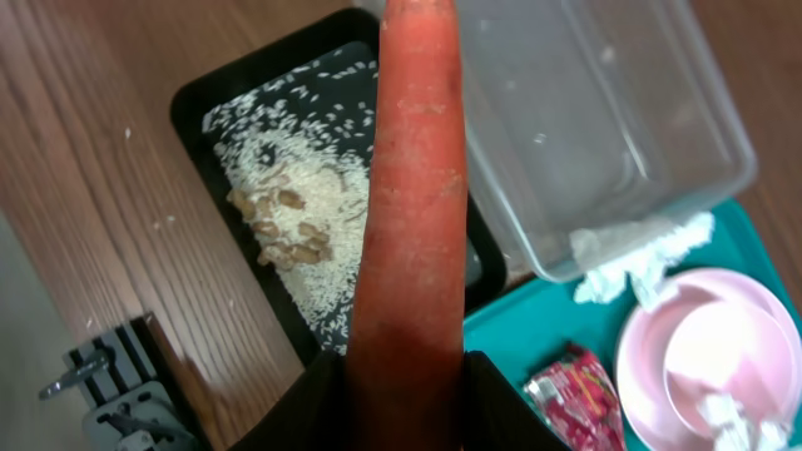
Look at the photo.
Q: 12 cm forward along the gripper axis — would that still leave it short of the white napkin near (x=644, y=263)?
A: yes
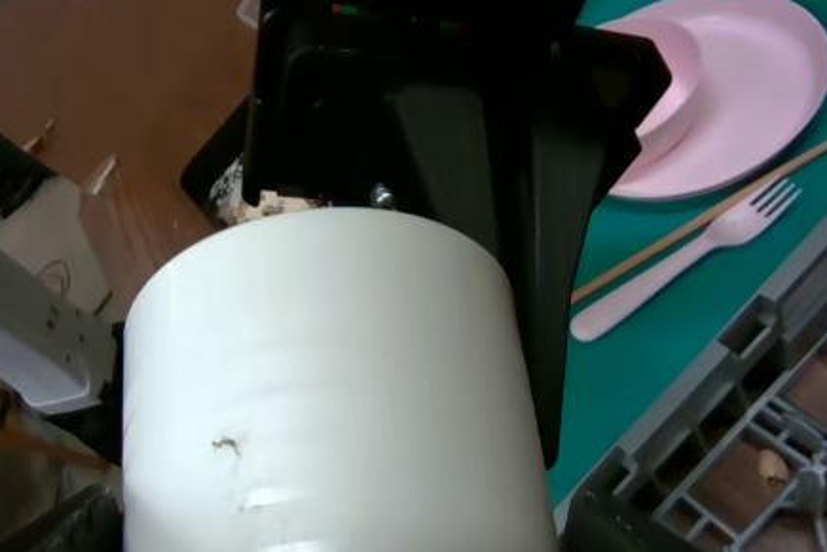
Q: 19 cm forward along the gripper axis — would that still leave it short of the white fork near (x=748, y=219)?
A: yes
